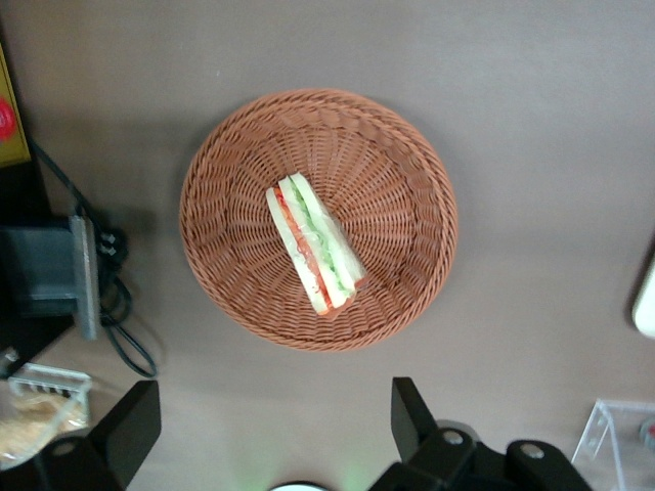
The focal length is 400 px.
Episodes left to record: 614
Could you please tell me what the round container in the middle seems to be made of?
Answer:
It seems to be made of woven wicker or a similar material.
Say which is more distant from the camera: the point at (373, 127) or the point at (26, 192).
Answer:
The point at (26, 192).
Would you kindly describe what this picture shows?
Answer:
A wedge-shaped sandwich sits in a round brown basket on a grey surface, with black gripper parts at the bottom edge and a cable, a yellow box with a red button and some clear containers around the sides.
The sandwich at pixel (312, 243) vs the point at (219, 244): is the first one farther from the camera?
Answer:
Nope.
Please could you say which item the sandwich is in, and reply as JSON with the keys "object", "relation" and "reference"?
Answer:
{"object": "sandwich", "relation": "in", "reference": "round woven basket"}
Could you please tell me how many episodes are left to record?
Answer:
614 episodes
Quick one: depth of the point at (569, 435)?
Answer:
568 millimetres.
